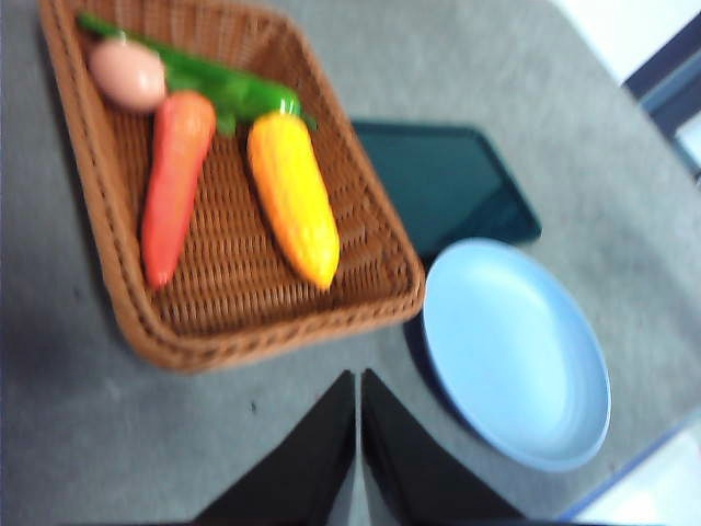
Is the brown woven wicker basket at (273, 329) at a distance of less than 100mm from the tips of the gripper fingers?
No.
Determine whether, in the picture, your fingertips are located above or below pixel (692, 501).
Above.
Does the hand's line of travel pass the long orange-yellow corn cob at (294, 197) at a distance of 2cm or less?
No.
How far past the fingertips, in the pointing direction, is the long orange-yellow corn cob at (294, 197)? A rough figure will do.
Roughly 24cm.
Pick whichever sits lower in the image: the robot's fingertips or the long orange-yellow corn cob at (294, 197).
The robot's fingertips.
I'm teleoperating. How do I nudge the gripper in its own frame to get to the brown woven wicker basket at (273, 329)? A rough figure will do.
Left 5cm, down 6cm, forward 14cm.
